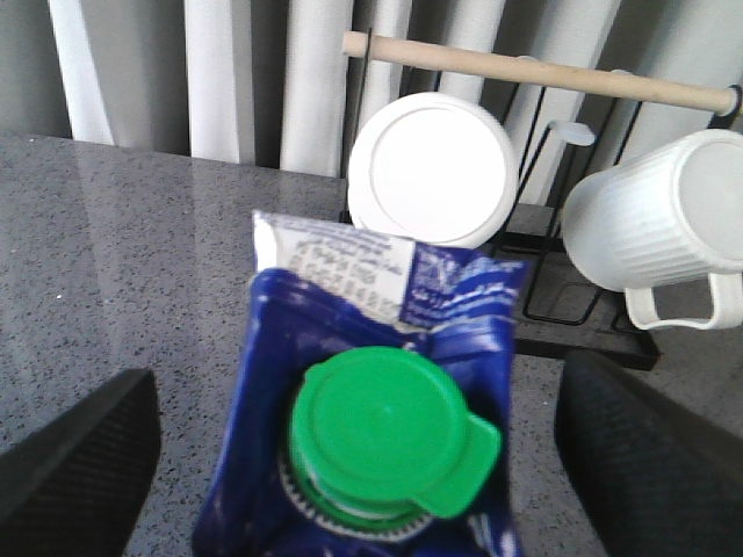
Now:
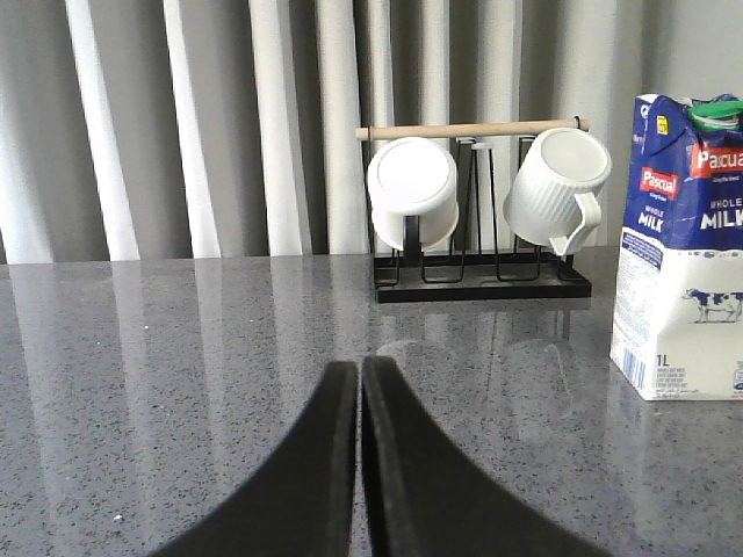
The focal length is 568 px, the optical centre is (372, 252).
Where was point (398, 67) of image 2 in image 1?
out of view
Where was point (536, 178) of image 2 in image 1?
[652, 216]
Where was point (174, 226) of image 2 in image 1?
[43, 83]
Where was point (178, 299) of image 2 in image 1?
[18, 262]
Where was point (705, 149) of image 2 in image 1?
out of view
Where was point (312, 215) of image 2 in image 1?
[261, 107]
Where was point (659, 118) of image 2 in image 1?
out of view
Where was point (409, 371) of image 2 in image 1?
out of view
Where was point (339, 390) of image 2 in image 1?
on the gripper
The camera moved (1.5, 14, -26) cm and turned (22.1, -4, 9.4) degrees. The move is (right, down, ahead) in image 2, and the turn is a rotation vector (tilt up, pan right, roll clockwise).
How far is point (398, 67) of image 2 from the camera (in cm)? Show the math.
In image 1: out of view, so can't triangulate
Depth by eye ≈ 72.8 cm
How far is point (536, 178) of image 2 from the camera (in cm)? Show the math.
In image 1: (652, 216)
Lens distortion: small
Without the rotation = (652, 216) rotated by (-22.1, 4, -9.4) degrees = (723, 390)
Parallax in y = 390 - 178 = 212 px
Pixels from centre = 390 - 252 = 138 px
Depth = (focal length · move down - pixels from centre · move ahead) / parallax = (568 · 14 - 138 · (-26)) / 212 = (7952 - (-3588)) / 212 = 11540 / 212 = 54.4 cm
